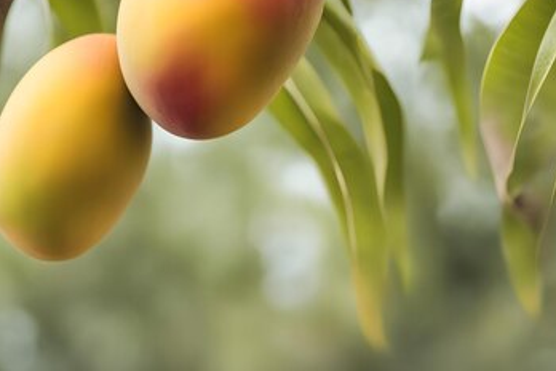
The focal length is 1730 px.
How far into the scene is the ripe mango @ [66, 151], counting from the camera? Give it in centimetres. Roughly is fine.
73 cm.
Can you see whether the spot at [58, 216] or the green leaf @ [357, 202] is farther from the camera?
The green leaf @ [357, 202].
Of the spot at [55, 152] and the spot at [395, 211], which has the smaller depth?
The spot at [55, 152].
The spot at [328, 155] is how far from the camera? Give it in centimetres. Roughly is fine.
88 cm.
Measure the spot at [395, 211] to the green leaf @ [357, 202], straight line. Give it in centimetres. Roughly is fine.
4 cm.
